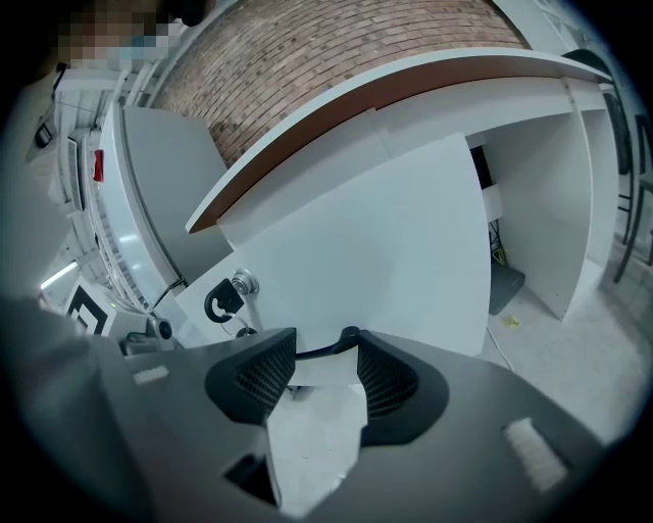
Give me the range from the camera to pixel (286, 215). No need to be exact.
Estimated at 9 in.
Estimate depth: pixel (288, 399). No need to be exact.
The camera is 21 in from pixel (288, 399).
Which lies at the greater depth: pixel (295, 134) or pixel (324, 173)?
Pixel (324, 173) is the farther one.
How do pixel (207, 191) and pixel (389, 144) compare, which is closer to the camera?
That's pixel (389, 144).
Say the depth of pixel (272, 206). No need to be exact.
Close to 9 in.
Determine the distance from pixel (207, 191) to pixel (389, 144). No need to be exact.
That's roughly 28 in.
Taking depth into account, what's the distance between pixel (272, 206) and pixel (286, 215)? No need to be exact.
1 in
